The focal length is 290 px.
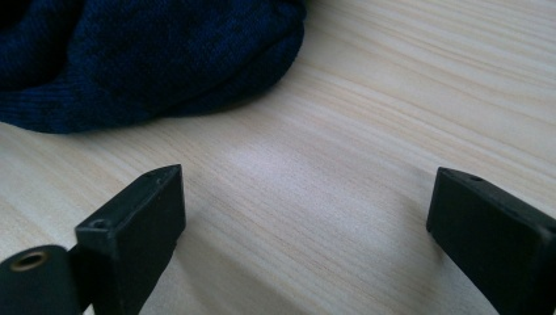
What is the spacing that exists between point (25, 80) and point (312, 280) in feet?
0.416

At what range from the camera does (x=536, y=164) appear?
0.113m

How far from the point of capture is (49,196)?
4.25 inches

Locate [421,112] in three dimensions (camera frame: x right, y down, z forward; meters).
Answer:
(0.063, -0.020, 0.125)

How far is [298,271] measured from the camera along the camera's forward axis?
0.313 feet

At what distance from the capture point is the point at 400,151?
11.6cm

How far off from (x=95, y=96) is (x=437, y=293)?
5.44 inches

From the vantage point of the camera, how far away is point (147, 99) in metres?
0.110

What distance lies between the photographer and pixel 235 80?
0.118 m

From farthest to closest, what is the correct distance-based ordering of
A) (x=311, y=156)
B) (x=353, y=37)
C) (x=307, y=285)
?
(x=353, y=37) → (x=311, y=156) → (x=307, y=285)

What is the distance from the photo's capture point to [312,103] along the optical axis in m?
0.128

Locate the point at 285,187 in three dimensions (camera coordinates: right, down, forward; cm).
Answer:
(0.3, 1.1, 10.9)

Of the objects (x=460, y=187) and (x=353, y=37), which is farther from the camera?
(x=353, y=37)

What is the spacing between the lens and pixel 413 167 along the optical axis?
0.113 meters

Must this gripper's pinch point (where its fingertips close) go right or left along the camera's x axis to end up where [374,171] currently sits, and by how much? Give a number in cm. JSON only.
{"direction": "right", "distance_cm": 2.9}

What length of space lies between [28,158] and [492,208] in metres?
0.160

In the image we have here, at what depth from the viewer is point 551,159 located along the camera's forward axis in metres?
0.113

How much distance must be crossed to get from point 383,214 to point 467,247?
3.4 centimetres

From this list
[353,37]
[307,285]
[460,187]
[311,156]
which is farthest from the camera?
[353,37]

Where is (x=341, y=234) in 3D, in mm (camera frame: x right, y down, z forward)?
(23, 27, 101)

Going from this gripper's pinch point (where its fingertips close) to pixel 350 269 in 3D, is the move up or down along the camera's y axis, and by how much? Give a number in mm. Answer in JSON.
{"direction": "down", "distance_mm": 31}

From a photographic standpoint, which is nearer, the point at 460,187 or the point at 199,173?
the point at 460,187

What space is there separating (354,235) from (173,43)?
0.313 feet

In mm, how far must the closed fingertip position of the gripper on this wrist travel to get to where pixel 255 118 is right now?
32

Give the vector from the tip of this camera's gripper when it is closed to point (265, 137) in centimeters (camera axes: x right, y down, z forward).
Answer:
(-1.4, -1.5, 0.7)

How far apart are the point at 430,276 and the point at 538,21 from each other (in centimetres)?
15.3
